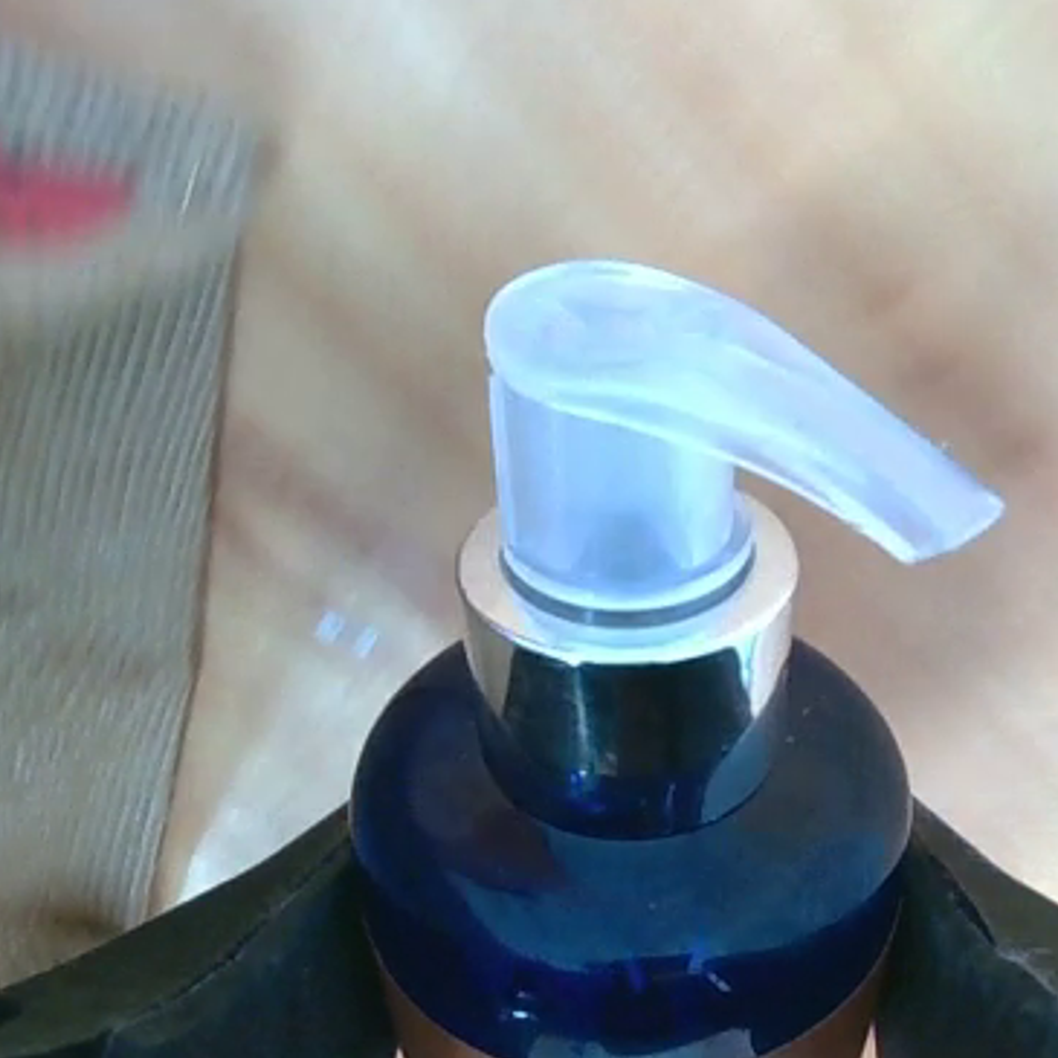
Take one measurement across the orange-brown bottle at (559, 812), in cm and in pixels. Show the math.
Actual size ≈ 5.4 cm
Endpoints: (359, 764), (895, 894)
Apparent size = √((895 − 359)² + (894 − 764)²) = 552 px
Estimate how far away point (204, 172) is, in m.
0.132
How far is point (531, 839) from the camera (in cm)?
10.1
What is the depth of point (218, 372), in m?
0.142
